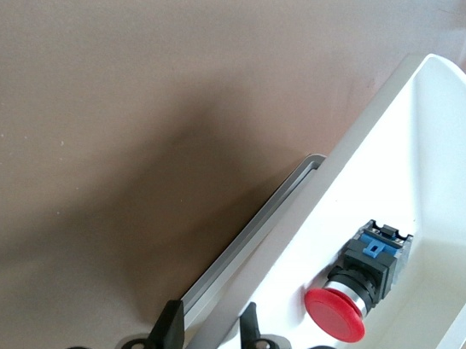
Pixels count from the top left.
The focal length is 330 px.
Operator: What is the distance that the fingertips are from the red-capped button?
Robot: Roughly 9 centimeters.
